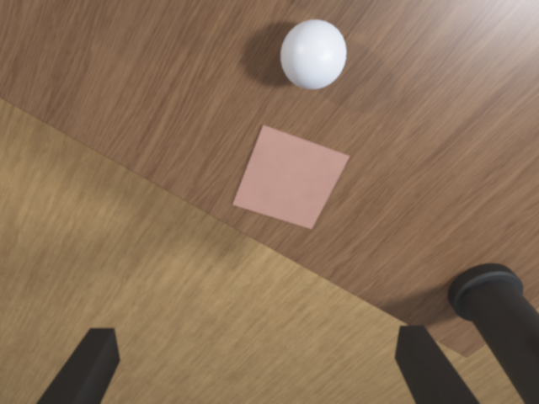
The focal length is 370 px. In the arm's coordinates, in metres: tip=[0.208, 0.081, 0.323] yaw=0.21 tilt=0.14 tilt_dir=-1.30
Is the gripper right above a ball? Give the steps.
Ball: at (313, 54)
Spot straight below the gripper: (254, 103)
Error right in the image ~ 0.048 m
Error up in the image ~ 0.054 m
Image right, in the arm's axes = (cos(yaw), sin(yaw)) = (cos(0.21), sin(0.21)) = (0.978, 0.208)
Image up, in the arm's axes = (-sin(yaw), cos(yaw)) = (-0.208, 0.978)
Move = error right * image right + error up * image up = 0.048 * (0.978, 0.208) + 0.054 * (-0.208, 0.978) = (0.036, 0.063) m
Target = tip + move = (0.208, 0.081) + (0.036, 0.063) = (0.244, 0.144) m
Length of the move = sqrt(0.036**2 + 0.063**2) = 0.073 m
Lined up (within 0.02 m)? 0.073 >= 0.02, so no
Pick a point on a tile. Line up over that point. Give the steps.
Tile: at (289, 178)
Spot straight below the gripper: (254, 103)
Error right in the image ~ 0.038 m
Error up in the image ~ -0.082 m
Image right, in the arm's axes = (cos(yaw), sin(yaw)) = (cos(0.21), sin(0.21)) = (0.978, 0.208)
Image up, in the arm's axes = (-sin(yaw), cos(yaw)) = (-0.208, 0.978)
Move = error right * image right + error up * image up = 0.038 * (0.978, 0.208) + (-0.082) * (-0.208, 0.978) = (0.054, -0.072) m
Target = tip + move = (0.208, 0.081) + (0.054, -0.072) = (0.262, 0.009) m
Length of the move = sqrt(0.054**2 + (-0.072)**2) = 0.090 m
Already lined up (within 0.02 m)? 0.090 >= 0.02, so no
